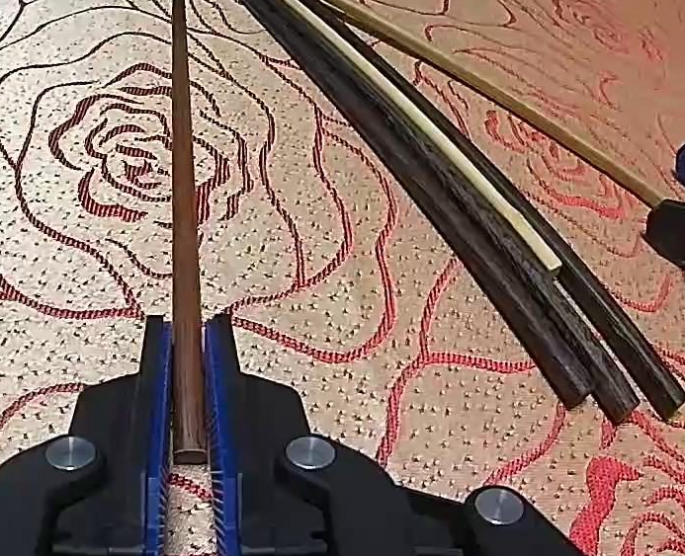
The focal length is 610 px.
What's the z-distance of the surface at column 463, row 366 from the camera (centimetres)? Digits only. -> 14.4
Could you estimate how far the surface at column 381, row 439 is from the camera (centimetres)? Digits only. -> 12.8
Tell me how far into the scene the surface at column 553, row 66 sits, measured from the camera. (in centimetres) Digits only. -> 25.3
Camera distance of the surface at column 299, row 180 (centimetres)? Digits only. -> 17.5
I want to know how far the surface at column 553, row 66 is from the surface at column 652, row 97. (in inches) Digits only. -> 2.2
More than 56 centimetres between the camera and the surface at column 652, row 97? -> No
